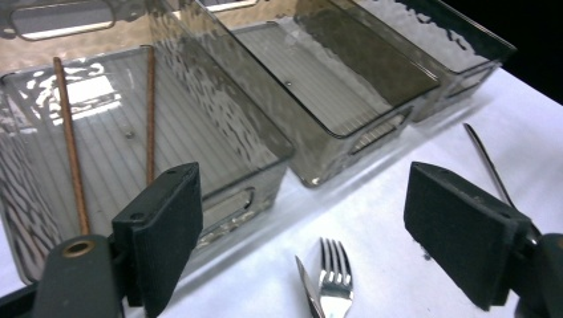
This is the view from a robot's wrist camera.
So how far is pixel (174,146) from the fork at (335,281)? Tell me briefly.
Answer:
About 18.1 centimetres apart.
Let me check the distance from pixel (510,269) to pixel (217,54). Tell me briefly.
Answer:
Straight line: 29.4 centimetres.
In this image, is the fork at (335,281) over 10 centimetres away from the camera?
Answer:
Yes
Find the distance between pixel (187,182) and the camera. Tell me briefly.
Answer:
Close to 8.6 centimetres.
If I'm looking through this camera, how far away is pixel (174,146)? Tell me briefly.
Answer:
Approximately 26.7 centimetres.
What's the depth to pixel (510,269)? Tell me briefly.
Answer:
I'd estimate 6.5 centimetres.
